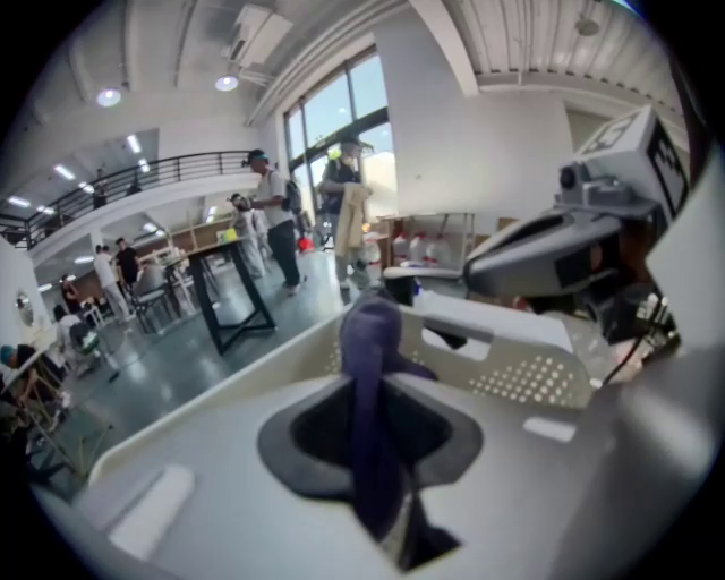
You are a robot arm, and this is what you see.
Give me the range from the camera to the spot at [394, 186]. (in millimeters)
Around 2656 mm.
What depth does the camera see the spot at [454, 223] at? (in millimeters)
Around 2042 mm.
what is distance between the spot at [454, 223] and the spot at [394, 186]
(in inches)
Around 51 in.
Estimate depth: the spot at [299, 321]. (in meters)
Around 1.38 m.
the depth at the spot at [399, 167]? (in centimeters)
Around 217 cm.
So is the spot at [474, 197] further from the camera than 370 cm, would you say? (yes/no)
No.
